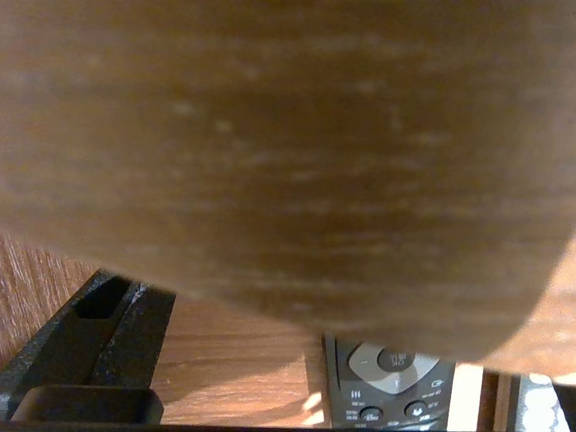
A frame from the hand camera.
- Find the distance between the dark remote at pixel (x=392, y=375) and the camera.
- About 13.3cm
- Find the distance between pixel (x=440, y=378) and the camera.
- About 13.6cm
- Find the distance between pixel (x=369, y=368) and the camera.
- About 13.2cm
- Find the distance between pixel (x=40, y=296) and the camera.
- About 10.4cm
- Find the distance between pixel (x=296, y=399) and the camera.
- About 16.3cm
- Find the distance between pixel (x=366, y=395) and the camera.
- About 13.7cm
